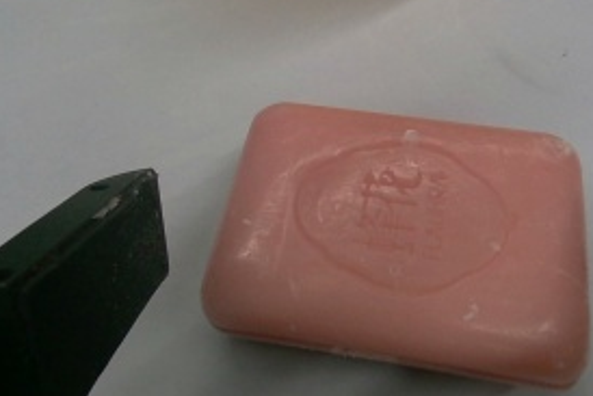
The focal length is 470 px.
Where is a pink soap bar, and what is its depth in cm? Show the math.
Location: (399, 254)
Edge pixels: (227, 208), (586, 268)
Size in pixels = √((586 − 227)² + (268 − 208)²) = 364 px
True size ≈ 7.6 cm
Distance from the camera = focal length × true size ÷ size in pixels = 470 × 7.6 ÷ 364 = 9.8 cm
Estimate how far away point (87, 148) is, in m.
0.140
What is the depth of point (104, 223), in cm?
7.1
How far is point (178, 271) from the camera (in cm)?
12.3
